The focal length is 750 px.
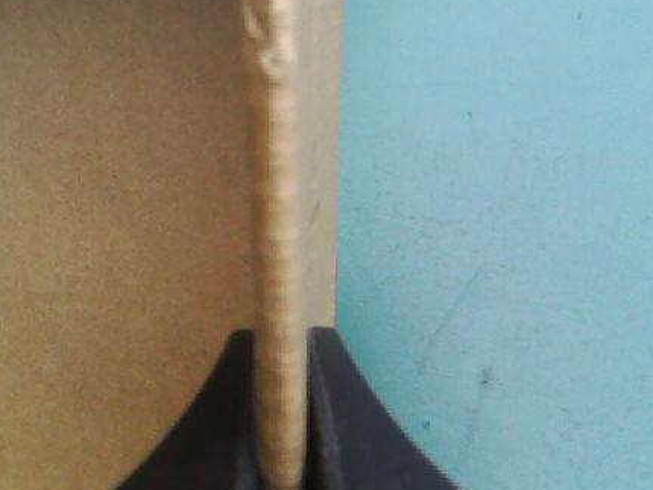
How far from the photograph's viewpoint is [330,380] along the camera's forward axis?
0.102 meters

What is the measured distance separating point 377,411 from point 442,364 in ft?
1.017

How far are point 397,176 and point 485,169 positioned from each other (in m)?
0.048

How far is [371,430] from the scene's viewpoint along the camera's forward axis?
0.091 m

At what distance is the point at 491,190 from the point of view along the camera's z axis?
1.371 ft

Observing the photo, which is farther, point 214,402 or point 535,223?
point 535,223

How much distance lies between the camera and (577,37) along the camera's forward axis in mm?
436

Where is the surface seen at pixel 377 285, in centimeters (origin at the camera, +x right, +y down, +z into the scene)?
(2.7, 2.2, 40.9)

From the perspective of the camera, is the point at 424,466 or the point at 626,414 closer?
the point at 424,466

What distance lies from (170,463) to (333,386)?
1.03 inches

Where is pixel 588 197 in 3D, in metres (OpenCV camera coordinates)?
(0.140, -0.026, 0.413)

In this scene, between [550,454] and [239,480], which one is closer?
[239,480]

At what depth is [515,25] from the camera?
1.447 ft

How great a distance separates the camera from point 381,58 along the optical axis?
442 millimetres

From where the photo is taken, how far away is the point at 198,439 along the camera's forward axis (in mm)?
87

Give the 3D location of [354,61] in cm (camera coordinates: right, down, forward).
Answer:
(1.7, -11.0, 44.3)

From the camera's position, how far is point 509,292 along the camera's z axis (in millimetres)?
404

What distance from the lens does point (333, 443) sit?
88 millimetres

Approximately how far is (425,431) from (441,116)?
17.3cm

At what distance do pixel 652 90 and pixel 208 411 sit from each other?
15.72 inches
